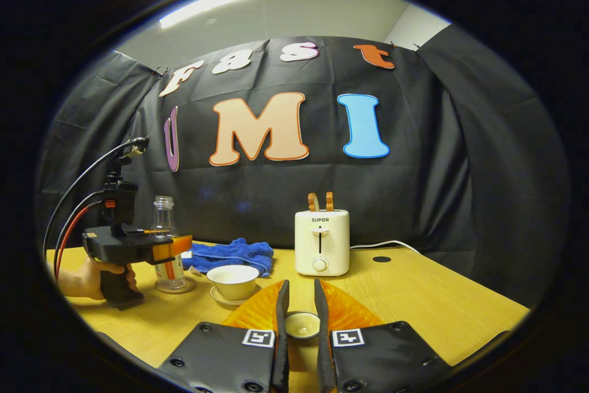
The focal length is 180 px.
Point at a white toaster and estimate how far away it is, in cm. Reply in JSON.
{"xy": [322, 226], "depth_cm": 38.0}
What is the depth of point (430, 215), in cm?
54.3
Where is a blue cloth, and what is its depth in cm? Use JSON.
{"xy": [239, 253], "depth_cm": 40.6}
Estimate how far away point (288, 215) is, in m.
0.635
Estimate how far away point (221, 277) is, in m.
0.256
